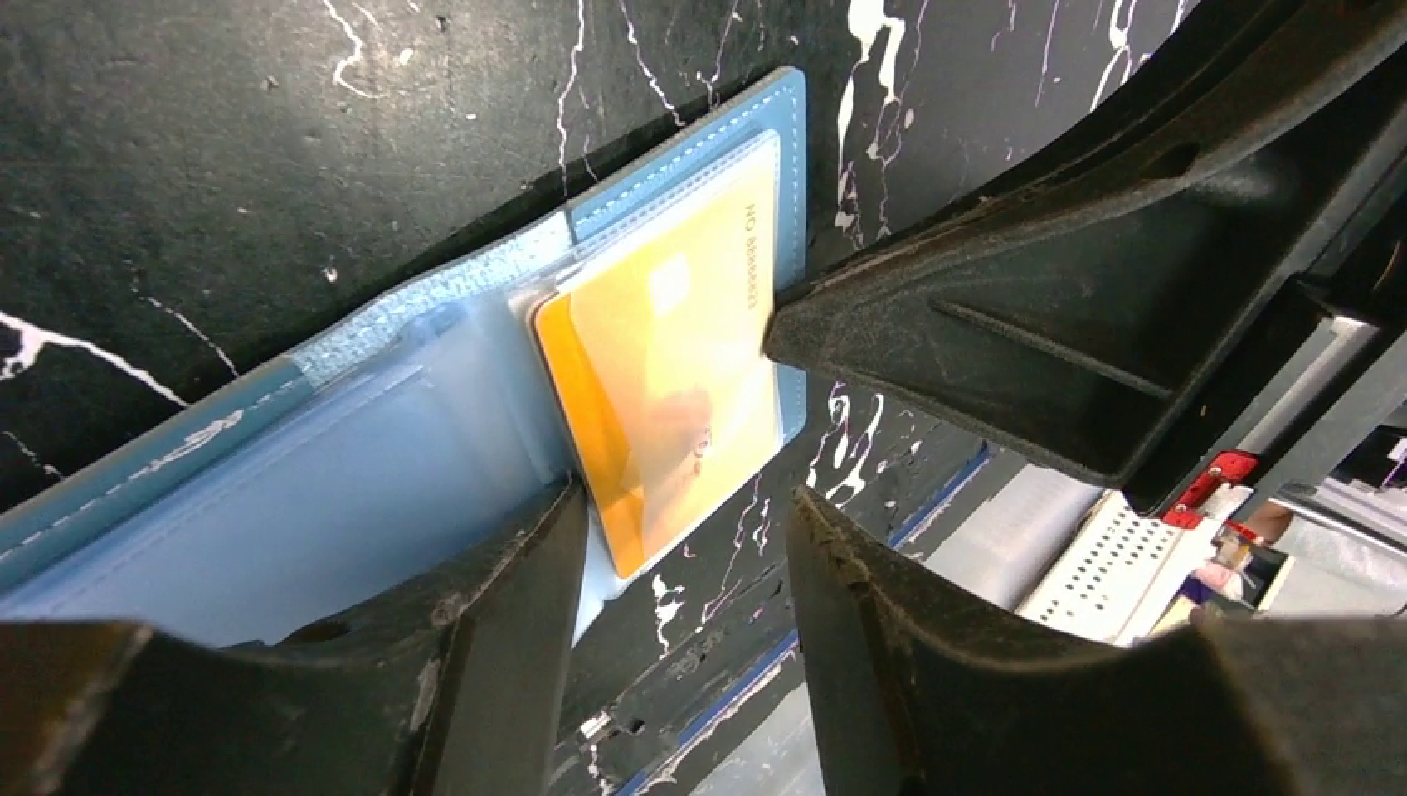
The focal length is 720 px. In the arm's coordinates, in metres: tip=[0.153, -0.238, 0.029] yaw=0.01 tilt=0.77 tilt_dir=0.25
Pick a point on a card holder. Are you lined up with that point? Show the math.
Card holder: pixel (349, 465)
Spot straight below the gripper: (655, 471)
Gap right in the picture ≈ -0.054 m
Gap up in the picture ≈ 0.036 m
Picture right, in the arm's axes = (cos(yaw), sin(yaw)) = (cos(0.01), sin(0.01)) = (1.000, 0.010)
Picture up, in the arm's axes = (-sin(yaw), cos(yaw)) = (-0.010, 1.000)
Move = gap right · picture right + gap up · picture up = -0.054 · (1.000, 0.010) + 0.036 · (-0.010, 1.000) = (-0.054, 0.035) m
Target = tip + move = (0.153, -0.238) + (-0.054, 0.035) = (0.099, -0.203) m
Length of the move = √((-0.054)² + 0.035²) = 0.064 m
Lined up (within 0.02 m)? 0.064 ≥ 0.02, so no
